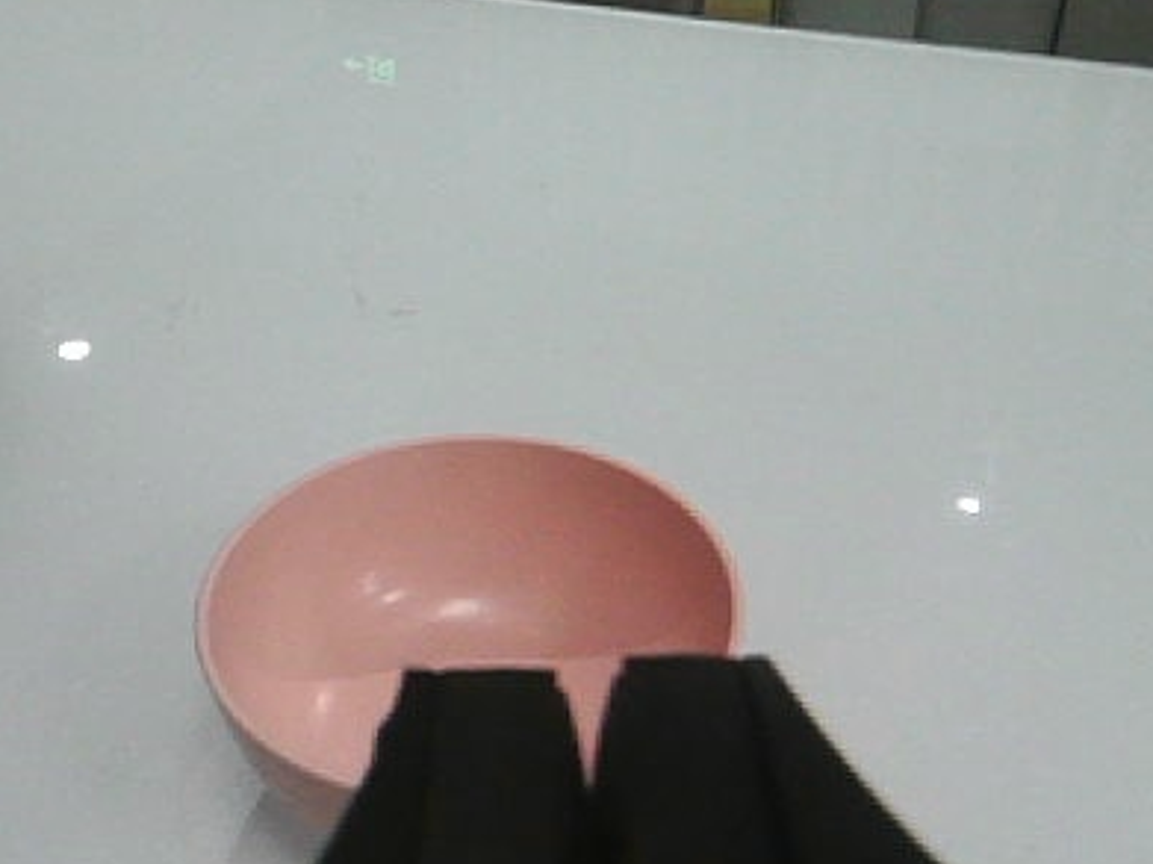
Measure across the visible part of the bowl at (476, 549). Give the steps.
Actual span ≈ 13.2 cm
Edge pixels: (203, 659), (726, 555)
Span in pixels = √((726 − 203)² + (659 − 555)²) = 533 px
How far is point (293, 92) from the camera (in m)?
0.777
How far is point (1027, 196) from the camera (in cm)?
68.1
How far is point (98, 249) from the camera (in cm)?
62.6
